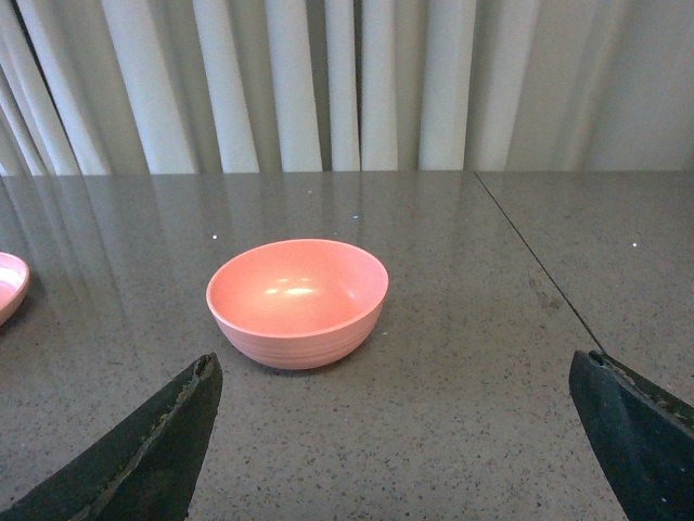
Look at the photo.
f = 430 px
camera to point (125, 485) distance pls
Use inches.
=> Approx. 2.6 in.
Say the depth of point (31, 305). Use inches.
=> Approx. 15.7 in.
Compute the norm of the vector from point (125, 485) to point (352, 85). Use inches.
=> Approx. 26.2 in.
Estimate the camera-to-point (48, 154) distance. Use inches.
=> Approx. 28.2 in.
